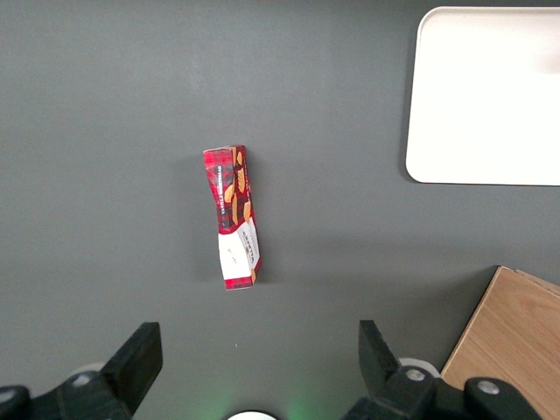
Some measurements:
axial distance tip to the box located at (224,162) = 33.0 cm.
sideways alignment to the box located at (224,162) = Left: 6.7 cm.
